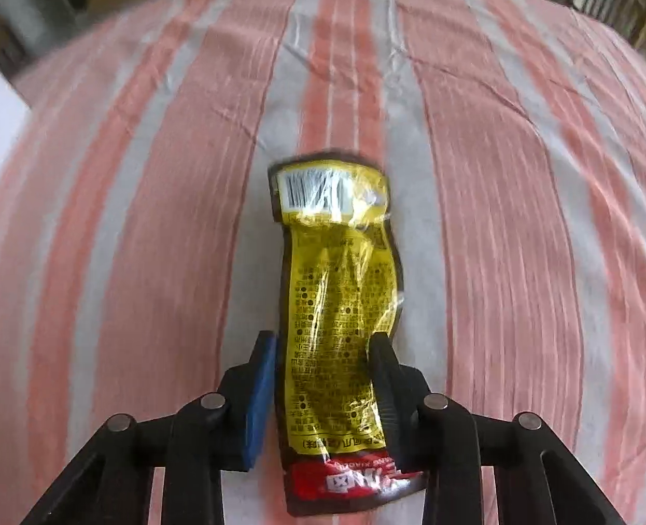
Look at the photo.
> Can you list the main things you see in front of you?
I can see a shiny packet with a barcode, a striped cloth under it, and two gripper fingers.
> How far does the yellow packet at pixel [339, 304] lie from the point of view of this shot? Use cm. Format: JSON
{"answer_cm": 12.6}
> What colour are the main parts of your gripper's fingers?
They are mostly black.
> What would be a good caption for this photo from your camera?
A robot's gripper reaches around a small snack-style packet lying on striped fabric.
> Please estimate how far the yellow packet at pixel [339, 304] lies from the point at [545, 38]. Use cm. Format: JSON
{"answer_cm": 38.0}
